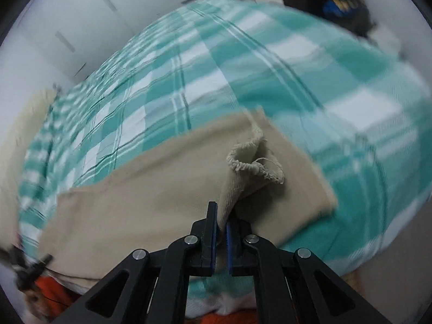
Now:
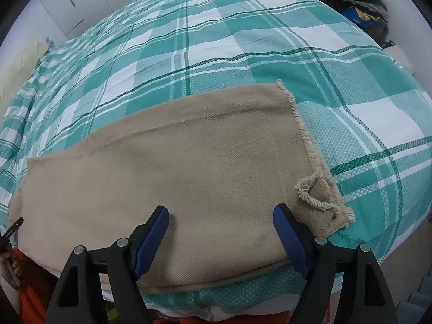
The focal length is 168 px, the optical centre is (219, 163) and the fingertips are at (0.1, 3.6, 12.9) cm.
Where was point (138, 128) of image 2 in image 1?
[154, 159]
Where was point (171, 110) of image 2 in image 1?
[178, 142]
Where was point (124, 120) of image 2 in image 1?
[142, 155]
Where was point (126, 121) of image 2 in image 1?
[144, 156]
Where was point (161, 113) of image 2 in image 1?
[171, 146]
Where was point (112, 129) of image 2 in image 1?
[133, 163]
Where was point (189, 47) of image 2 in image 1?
[185, 86]
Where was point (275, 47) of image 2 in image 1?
[254, 69]
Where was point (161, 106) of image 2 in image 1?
[170, 140]
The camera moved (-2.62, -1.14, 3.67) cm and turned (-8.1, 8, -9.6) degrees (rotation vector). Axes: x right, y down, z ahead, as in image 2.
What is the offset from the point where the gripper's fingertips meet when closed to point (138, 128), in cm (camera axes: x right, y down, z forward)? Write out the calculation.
Match in image 1: (154, 159)
Lens distortion: too large to triangulate
Depth by eye ≈ 15.1 cm
Right of the camera ≈ -8.1 cm
Down from the camera ≈ -3.5 cm
Offset = (right, down, depth) − fingertips = (-8.1, -3.5, 15.1) − (0.1, 3.6, 12.9) = (-8.2, -7.1, 2.2) cm
Between the fingers? no
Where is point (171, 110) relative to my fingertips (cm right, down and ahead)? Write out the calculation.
Match in image 1: (178, 142)
Lens distortion: too large to triangulate
Depth by eye ≈ 14.7 cm
Right of the camera ≈ -4.5 cm
Down from the camera ≈ -4.9 cm
Offset = (right, down, depth) − fingertips = (-4.5, -4.9, 14.7) − (0.1, 3.6, 12.9) = (-4.6, -8.5, 1.8) cm
Between the fingers? no
